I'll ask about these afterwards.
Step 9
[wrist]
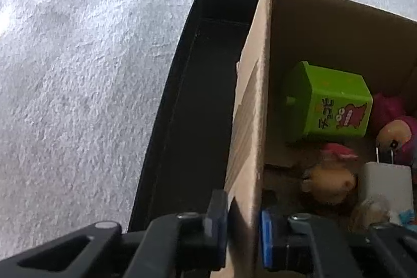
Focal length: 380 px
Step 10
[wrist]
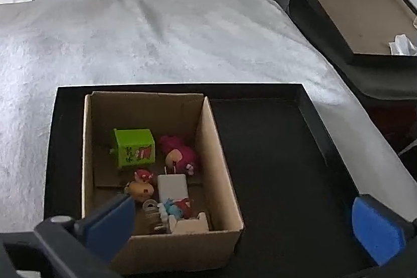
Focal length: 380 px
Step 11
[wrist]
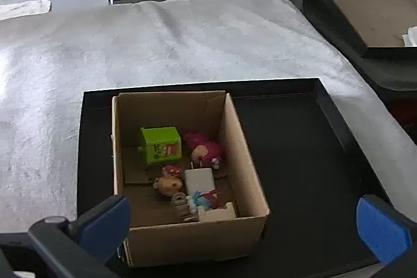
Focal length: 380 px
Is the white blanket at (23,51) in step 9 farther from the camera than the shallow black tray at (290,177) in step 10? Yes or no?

no

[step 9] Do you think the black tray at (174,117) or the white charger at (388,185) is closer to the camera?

the white charger

